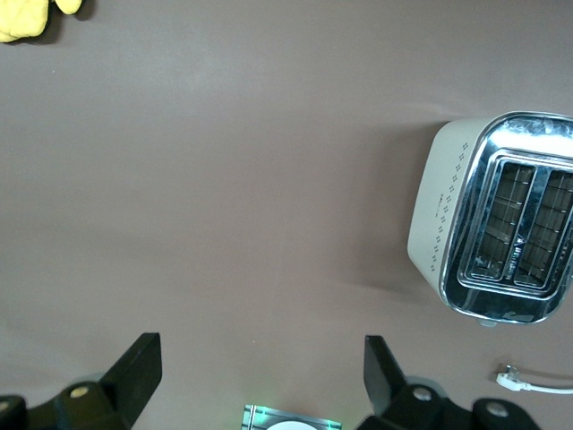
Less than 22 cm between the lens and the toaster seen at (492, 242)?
No
